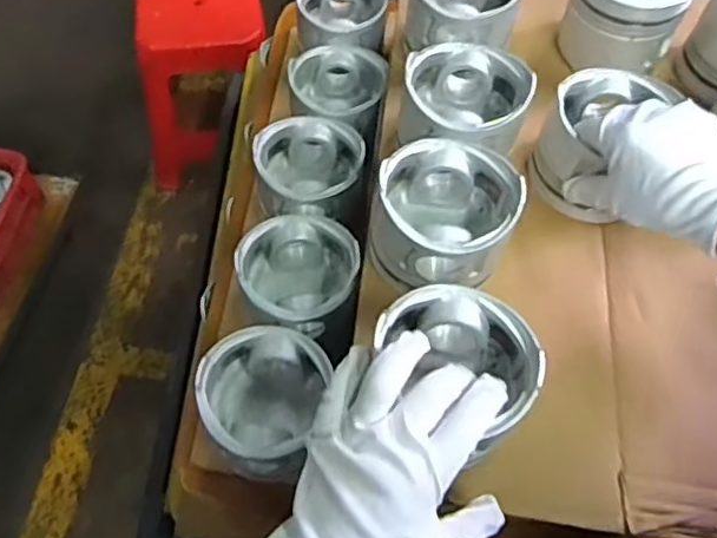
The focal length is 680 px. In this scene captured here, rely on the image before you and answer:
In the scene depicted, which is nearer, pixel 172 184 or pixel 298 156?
pixel 298 156

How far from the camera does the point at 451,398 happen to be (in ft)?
1.390

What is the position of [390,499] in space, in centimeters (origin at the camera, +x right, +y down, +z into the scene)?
(1.7, 12.4, 38.1)

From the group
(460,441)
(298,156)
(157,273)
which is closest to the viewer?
(460,441)

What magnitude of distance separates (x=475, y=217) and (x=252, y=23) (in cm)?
109.2

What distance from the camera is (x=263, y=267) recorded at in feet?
2.055

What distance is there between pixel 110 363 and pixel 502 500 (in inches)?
49.48

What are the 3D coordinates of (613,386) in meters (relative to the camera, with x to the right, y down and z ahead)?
(0.190, 0.087, 0.528)

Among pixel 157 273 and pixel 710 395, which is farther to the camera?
pixel 157 273

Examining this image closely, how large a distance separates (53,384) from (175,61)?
82.5cm

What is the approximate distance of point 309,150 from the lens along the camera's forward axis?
2.265 ft

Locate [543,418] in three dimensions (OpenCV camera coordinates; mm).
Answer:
(135, 109, 518)

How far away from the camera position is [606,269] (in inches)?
22.73

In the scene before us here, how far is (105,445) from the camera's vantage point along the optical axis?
1485 millimetres

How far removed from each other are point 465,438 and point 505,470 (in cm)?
10.8

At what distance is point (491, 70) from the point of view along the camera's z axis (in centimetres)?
58.2

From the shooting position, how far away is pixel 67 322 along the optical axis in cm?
165.2

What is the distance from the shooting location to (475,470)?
0.493m

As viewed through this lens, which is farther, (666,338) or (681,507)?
(666,338)

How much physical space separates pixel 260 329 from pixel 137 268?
1.201 metres

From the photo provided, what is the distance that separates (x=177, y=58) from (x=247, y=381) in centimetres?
106.1

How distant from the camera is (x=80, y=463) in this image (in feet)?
4.778

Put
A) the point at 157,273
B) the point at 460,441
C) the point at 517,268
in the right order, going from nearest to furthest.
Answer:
the point at 460,441 → the point at 517,268 → the point at 157,273
